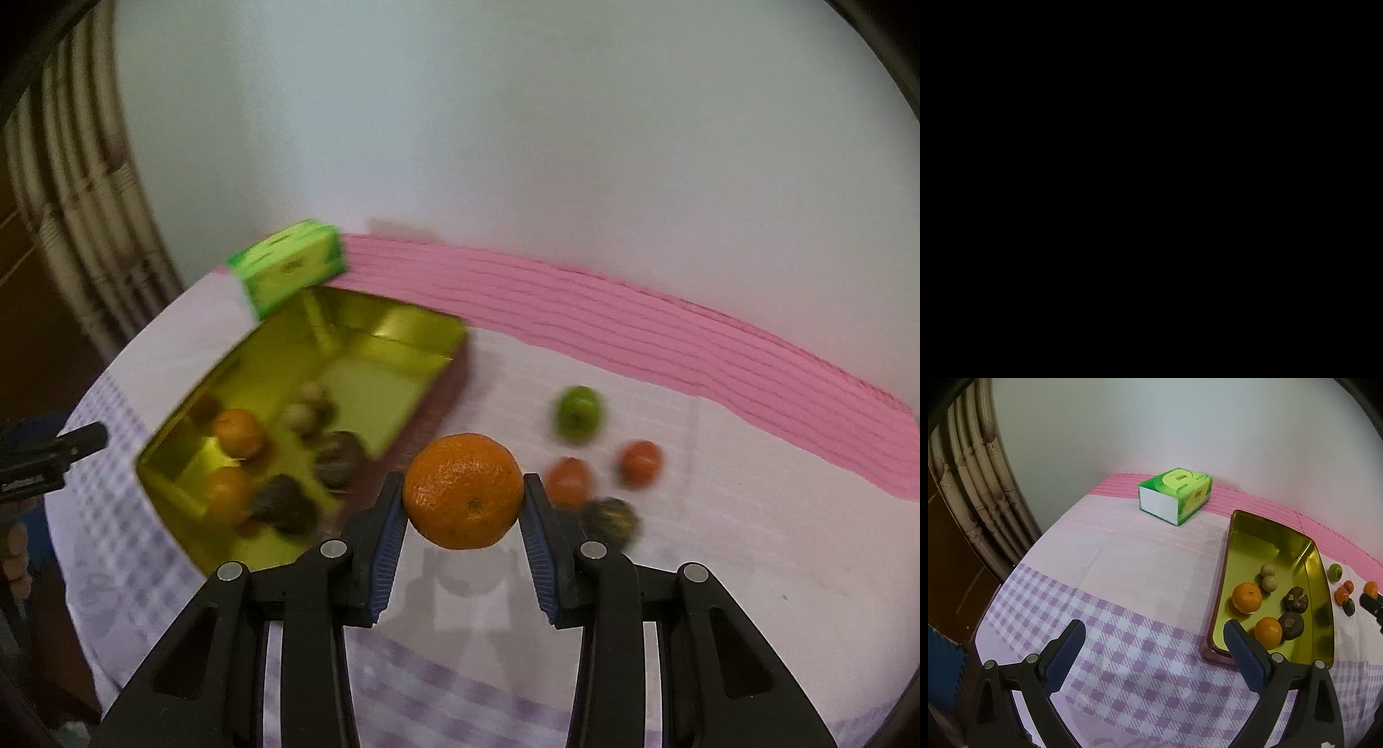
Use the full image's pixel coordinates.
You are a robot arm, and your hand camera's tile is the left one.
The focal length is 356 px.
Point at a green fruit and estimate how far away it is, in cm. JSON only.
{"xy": [577, 411], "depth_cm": 21.8}
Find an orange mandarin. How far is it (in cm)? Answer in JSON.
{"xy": [463, 492], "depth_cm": 10.0}
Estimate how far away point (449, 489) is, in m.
0.100
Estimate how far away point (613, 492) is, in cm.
20.9
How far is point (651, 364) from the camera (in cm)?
28.2
